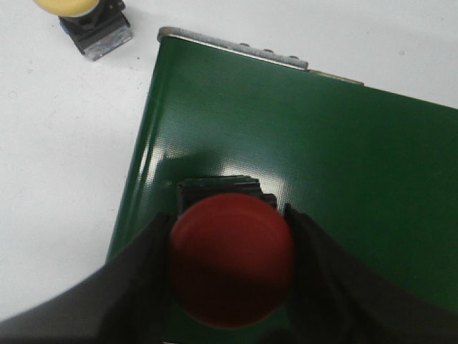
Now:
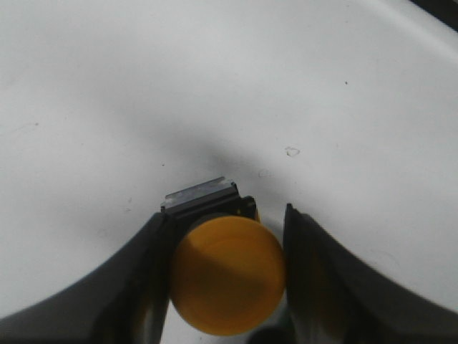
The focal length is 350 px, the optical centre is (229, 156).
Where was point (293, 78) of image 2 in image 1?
out of view
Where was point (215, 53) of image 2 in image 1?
out of view
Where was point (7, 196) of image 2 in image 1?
out of view
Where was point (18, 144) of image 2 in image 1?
out of view
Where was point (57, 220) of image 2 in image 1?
out of view
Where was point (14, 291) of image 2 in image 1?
out of view
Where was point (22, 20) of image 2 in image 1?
out of view
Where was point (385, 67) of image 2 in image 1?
out of view
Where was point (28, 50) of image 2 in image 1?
out of view
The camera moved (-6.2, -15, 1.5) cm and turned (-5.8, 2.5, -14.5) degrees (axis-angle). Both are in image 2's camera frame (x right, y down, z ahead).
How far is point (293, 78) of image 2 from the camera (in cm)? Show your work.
Same point in image 1: out of view, so can't triangulate
Depth by eye ≈ 22.0 cm
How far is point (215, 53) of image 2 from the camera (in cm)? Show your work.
Same point in image 1: out of view, so can't triangulate
Depth by eye ≈ 21.2 cm
